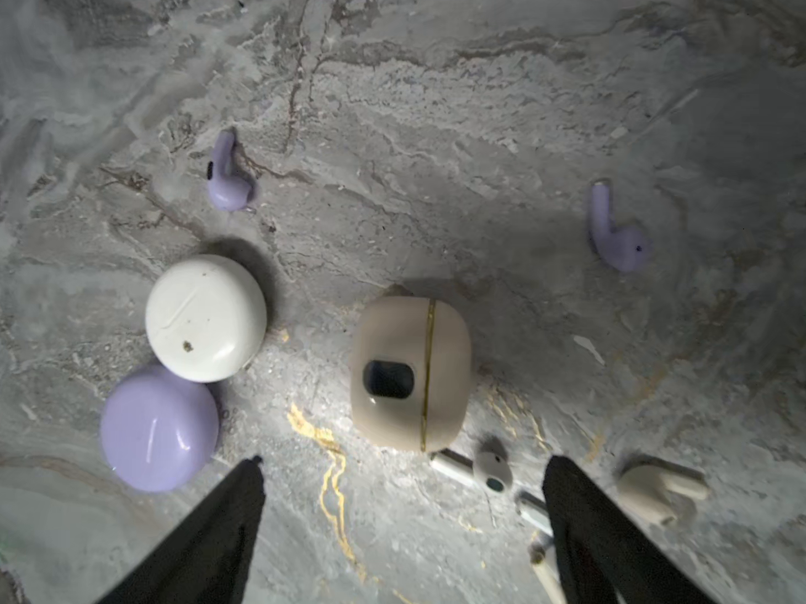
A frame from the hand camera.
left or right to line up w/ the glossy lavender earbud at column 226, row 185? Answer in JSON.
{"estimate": "left"}
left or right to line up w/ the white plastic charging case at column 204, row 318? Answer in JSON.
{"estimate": "left"}
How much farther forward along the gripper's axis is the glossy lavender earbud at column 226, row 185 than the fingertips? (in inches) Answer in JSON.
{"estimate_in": 3.6}
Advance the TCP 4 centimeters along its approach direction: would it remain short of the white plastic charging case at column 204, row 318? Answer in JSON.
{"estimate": true}
